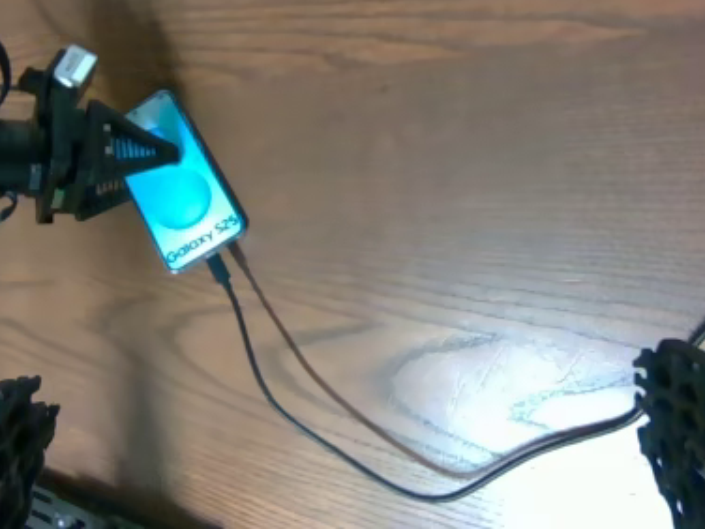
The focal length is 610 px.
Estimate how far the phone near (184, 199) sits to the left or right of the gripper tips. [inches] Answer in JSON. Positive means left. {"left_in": 4.4}
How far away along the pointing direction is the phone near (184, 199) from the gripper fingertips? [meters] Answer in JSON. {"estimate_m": 0.373}
